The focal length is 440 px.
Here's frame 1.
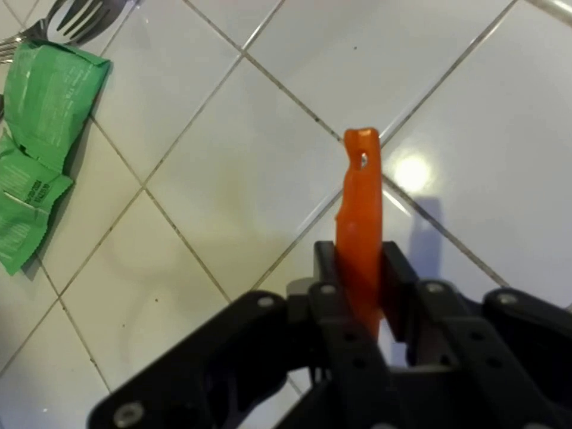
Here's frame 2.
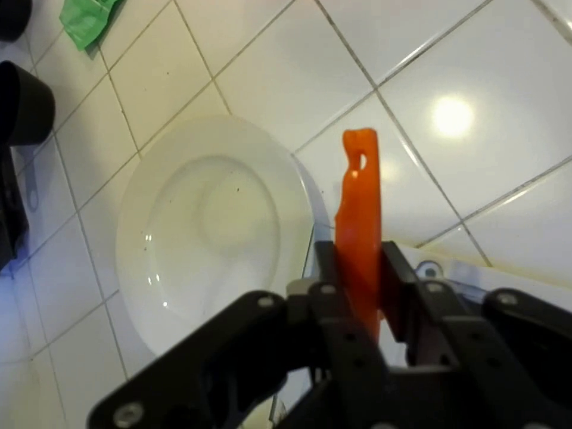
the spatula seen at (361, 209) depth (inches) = 6.2
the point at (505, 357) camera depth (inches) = 3.6
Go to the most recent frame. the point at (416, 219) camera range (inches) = 11.5
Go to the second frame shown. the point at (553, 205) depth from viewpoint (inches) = 9.9
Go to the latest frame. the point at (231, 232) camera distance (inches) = 14.0
